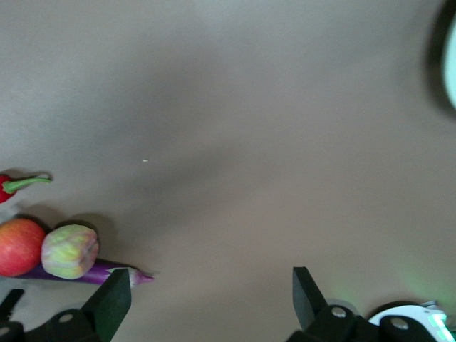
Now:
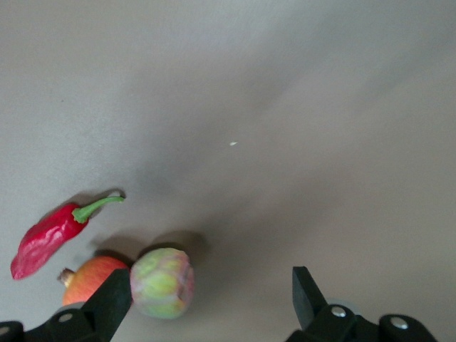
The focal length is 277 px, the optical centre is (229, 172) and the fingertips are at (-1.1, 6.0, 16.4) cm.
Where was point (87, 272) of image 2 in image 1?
[12, 227]
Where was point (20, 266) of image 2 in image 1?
out of view
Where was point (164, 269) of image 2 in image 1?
[72, 242]
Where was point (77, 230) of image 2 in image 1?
[4, 198]
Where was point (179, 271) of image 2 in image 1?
[84, 245]
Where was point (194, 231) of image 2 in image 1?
[106, 217]
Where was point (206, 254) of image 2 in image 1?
[114, 235]
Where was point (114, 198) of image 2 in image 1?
[42, 179]
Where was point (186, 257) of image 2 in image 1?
[94, 235]
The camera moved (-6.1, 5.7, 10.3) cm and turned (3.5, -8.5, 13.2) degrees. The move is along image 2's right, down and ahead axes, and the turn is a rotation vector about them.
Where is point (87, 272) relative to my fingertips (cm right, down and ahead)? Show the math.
Match in image 1: (12, 227)
Lens distortion: too large to triangulate
Depth ≈ 29.8 cm
Right of the camera ≈ -15.4 cm
Down from the camera ≈ 10.9 cm
From the fingertips = (right, down, depth) - fingertips = (-15.4, 10.9, 29.8) - (-1.1, 6.0, 16.4) = (-14.3, 4.9, 13.4) cm
Between the fingers? no
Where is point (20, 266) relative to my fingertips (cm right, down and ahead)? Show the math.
Match in image 1: out of view, so can't triangulate
Depth ≈ 29.8 cm
Right of the camera ≈ -22.8 cm
Down from the camera ≈ 10.3 cm
From the fingertips = (right, down, depth) - fingertips = (-22.8, 10.3, 29.8) - (-1.1, 6.0, 16.4) = (-21.7, 4.3, 13.4) cm
Between the fingers? no
